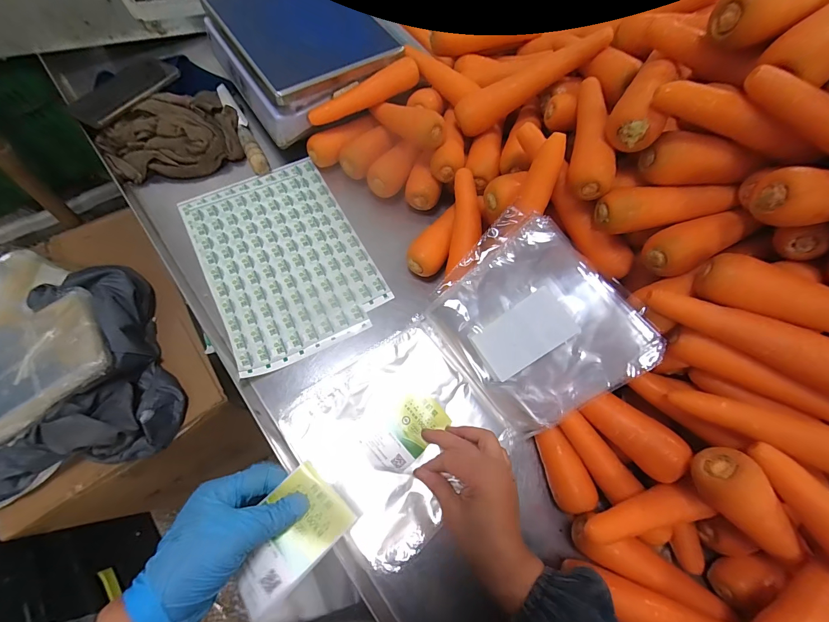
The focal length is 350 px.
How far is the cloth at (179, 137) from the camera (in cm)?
55.3
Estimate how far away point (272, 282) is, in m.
0.503
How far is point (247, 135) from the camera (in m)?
0.571
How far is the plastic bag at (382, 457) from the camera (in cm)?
39.6
